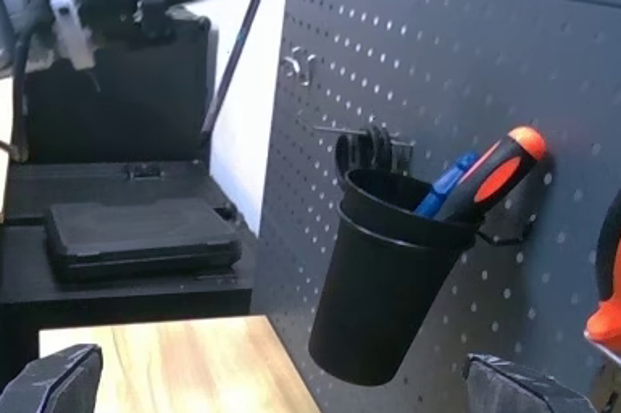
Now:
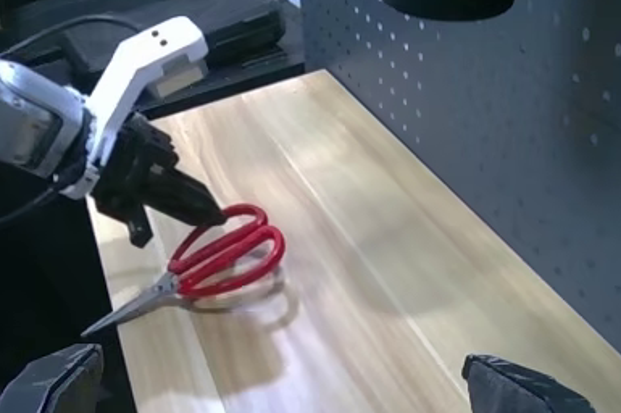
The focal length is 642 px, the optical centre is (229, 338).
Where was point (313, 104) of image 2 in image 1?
[250, 345]
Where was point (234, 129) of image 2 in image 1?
[180, 352]
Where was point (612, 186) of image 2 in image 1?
out of view
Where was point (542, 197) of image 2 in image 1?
out of view
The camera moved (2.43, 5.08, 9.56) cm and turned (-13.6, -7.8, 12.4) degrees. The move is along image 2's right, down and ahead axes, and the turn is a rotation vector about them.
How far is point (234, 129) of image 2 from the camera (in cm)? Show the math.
In image 1: (180, 352)
Lens distortion: small
Corrected for the turn = (180, 352) rotated by (13.6, 7.8, -12.4) degrees = (255, 199)
Shift in y = 199 − 129 = 70 px
Pixels from centre = 199 − 338 = -139 px
Depth = (focal length × move down − pixels from centre × move ahead) ÷ shift = (642 × 5.08 − (-139) × 9.56) ÷ 70 = (3261.36 − (-1328.84)) ÷ 70 = 4590.2 ÷ 70 = 65.6 cm
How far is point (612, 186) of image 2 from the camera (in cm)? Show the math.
In image 1: out of view, so can't triangulate
Depth by eye ≈ 34.4 cm
